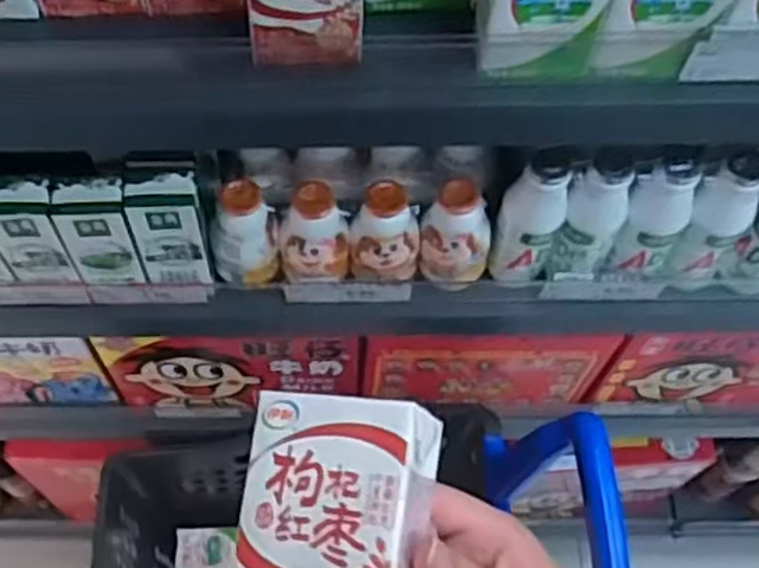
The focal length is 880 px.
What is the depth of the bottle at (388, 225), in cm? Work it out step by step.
Edges: (384, 180), (384, 283)
Actual size ≈ 8.4 cm
Size in the image = 283 − 180 = 103 px
Distance = focal length × actual size / size in the image = 880 × 8.4 / 103 = 71.8 cm
